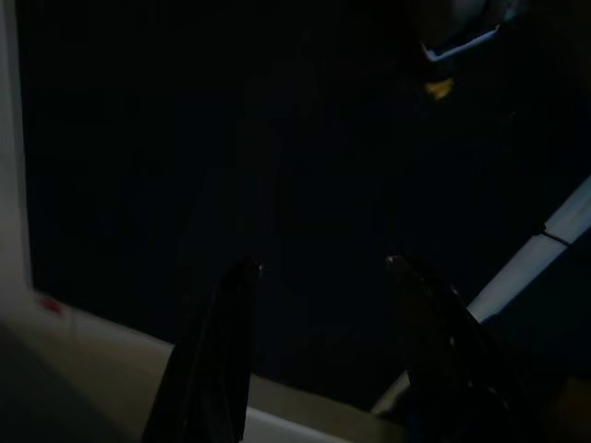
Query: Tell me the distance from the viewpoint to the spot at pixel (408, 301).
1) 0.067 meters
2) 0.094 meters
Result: 2)
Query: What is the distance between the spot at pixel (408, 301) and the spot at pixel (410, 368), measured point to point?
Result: 0.016 meters
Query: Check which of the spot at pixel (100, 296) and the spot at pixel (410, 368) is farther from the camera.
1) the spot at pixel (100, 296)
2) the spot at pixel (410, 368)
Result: 1)
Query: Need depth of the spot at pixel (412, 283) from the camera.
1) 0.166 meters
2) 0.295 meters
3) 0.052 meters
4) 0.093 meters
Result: 4)
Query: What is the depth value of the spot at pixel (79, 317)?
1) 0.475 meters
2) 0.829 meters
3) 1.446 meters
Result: 2)
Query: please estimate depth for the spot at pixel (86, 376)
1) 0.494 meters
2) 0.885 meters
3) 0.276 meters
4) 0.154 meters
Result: 2)
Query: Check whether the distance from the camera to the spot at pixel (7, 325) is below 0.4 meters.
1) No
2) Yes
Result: 1)
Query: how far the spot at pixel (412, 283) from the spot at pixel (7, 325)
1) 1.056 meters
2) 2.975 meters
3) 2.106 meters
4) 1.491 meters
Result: 1)
